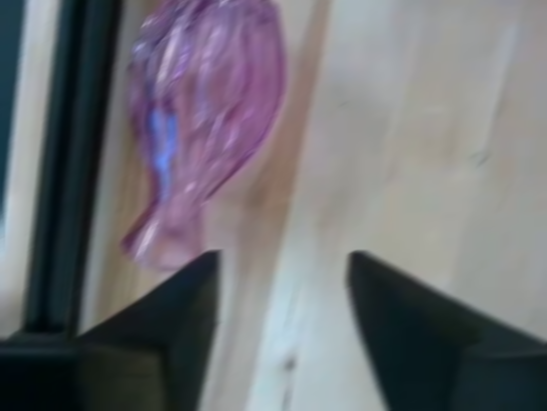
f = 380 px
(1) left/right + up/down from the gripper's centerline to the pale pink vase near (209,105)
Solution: 0.026 meters left; 0.042 meters up.
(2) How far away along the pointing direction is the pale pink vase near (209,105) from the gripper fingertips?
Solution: 0.037 meters.
